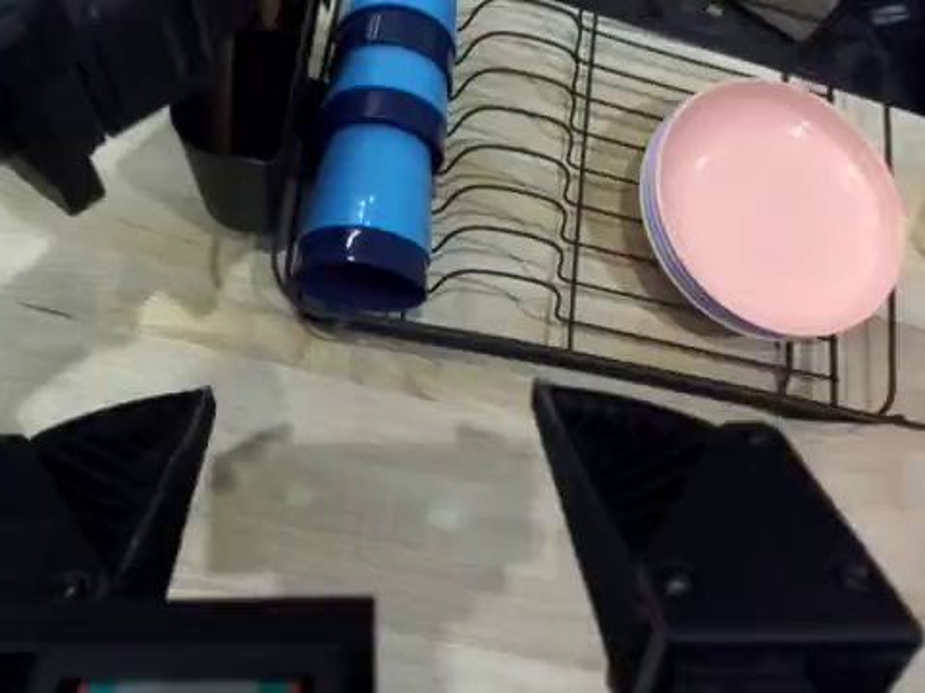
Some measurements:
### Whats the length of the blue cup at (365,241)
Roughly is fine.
4 in

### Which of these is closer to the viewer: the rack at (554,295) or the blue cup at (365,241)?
The blue cup

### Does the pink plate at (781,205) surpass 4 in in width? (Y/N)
Y

